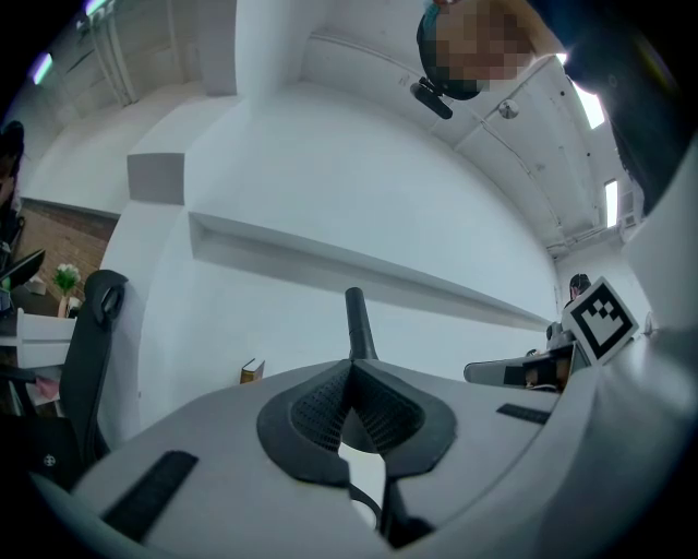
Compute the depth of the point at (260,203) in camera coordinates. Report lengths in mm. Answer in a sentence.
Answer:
The estimated depth of the point at (260,203) from the camera is 580 mm.
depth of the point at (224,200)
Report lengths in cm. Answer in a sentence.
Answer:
The camera is separated from the point at (224,200) by 53.4 cm.
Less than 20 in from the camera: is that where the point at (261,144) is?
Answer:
No
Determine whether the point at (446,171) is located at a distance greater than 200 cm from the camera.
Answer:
No
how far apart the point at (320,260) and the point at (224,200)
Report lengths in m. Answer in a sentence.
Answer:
The point at (224,200) lies at a distance from the point at (320,260) of about 0.495 m.
